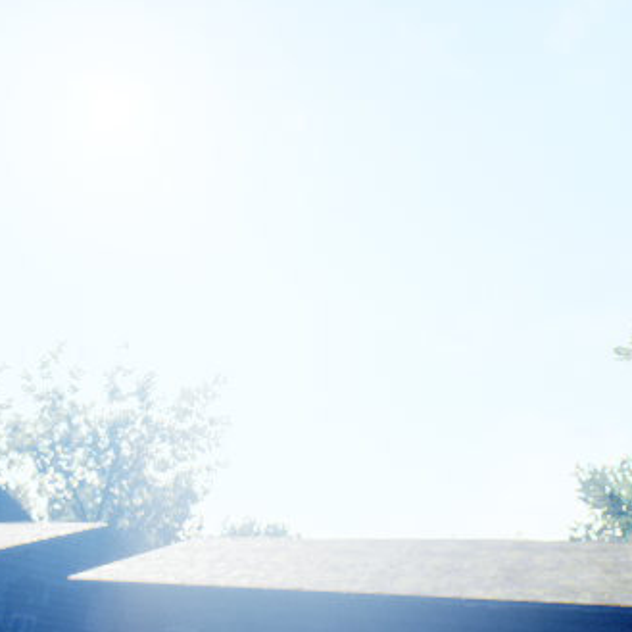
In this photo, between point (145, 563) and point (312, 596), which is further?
point (145, 563)

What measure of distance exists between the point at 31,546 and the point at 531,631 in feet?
46.0

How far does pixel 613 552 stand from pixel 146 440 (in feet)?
121

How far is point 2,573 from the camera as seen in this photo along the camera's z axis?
58.8 feet

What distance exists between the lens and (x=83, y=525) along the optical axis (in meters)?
21.5

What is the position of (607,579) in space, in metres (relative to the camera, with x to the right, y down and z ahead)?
(5.98, 5.52, 14.29)

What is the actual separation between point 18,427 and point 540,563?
149 ft

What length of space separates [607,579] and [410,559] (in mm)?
4776

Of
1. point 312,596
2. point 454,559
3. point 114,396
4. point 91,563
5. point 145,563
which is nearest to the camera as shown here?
point 312,596

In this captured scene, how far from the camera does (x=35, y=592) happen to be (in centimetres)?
1898

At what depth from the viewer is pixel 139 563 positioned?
1837 cm

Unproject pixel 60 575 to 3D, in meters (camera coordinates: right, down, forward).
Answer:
(-8.70, 8.66, 20.04)

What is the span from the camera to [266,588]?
48.7 ft

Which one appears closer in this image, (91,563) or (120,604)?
(120,604)

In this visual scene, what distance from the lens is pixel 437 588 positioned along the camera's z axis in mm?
14014

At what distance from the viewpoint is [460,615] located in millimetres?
14397

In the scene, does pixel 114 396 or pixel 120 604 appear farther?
pixel 114 396

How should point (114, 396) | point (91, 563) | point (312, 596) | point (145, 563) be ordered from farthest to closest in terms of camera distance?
1. point (114, 396)
2. point (91, 563)
3. point (145, 563)
4. point (312, 596)

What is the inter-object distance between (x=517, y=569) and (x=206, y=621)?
7878 mm

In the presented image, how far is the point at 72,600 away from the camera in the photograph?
20.4 m

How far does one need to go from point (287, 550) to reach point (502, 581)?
7209 mm

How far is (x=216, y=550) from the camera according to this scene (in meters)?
20.1

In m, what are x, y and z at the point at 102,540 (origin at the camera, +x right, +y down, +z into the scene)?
(-8.01, 8.24, 22.15)
